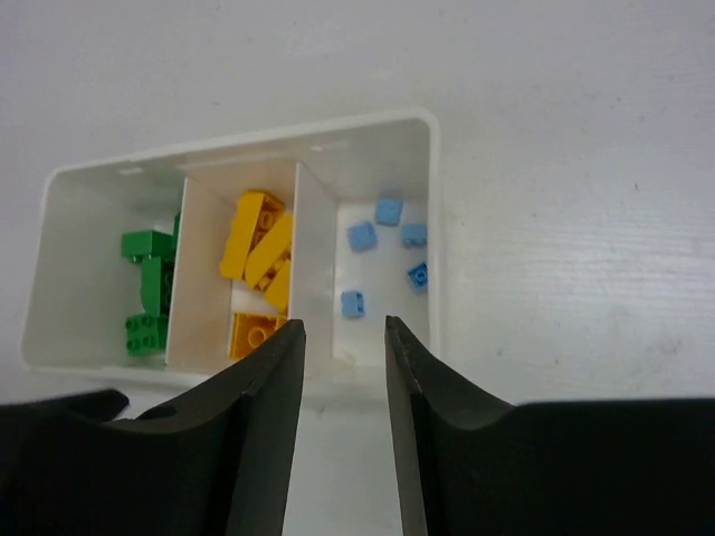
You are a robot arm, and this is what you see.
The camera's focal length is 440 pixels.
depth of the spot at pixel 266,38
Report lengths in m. 0.384 m or so.
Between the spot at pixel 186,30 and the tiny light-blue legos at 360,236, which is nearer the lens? Should be the tiny light-blue legos at 360,236.
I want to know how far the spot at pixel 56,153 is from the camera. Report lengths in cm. Close to 45.3 cm.
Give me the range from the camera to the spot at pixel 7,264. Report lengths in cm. Approximately 44.7 cm.
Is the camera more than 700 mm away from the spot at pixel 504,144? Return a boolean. False
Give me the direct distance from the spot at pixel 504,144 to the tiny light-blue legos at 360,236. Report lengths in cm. It's about 11.5 cm.
